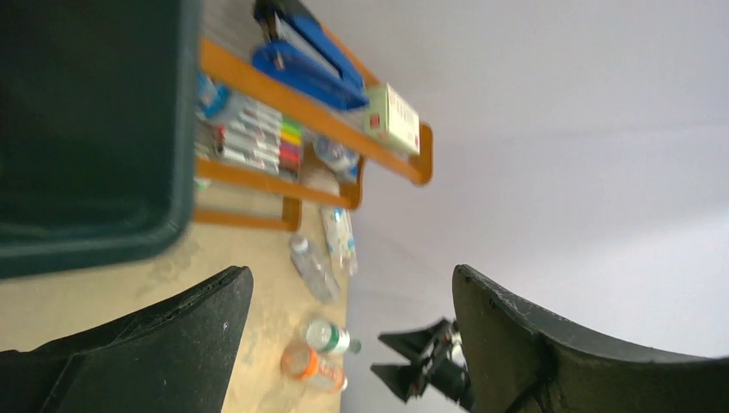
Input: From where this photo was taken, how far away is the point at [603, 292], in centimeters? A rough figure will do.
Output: 78 centimetres
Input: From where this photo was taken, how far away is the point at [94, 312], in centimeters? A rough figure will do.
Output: 44 centimetres
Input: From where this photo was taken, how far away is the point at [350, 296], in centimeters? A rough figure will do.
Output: 103 centimetres
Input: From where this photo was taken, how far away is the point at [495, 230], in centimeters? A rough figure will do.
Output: 89 centimetres
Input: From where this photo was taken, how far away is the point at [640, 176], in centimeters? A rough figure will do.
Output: 78 centimetres
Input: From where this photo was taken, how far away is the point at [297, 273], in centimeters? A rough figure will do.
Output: 79 centimetres
